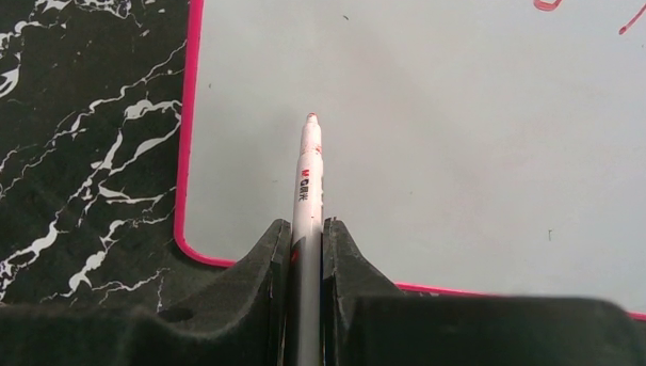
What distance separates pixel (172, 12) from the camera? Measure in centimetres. 36.6 cm
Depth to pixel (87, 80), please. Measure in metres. 0.337 m
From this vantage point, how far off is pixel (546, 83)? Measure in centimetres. 23.4 cm
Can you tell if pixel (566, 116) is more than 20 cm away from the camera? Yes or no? yes
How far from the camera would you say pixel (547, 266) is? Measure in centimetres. 31.9 cm
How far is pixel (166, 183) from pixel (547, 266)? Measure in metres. 0.274 m
